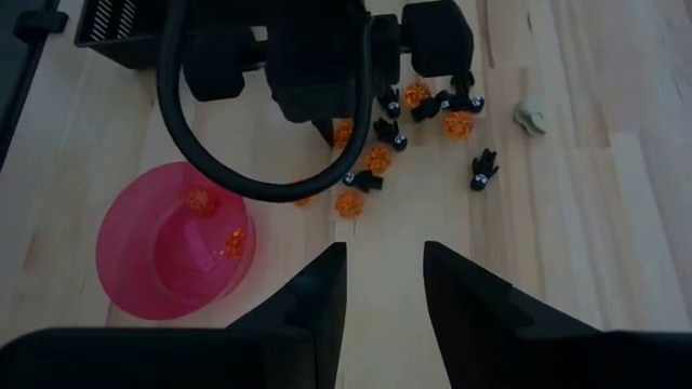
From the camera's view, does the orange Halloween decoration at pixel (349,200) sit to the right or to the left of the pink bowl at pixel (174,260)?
right
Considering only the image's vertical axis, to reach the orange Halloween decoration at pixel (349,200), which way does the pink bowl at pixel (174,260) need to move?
up
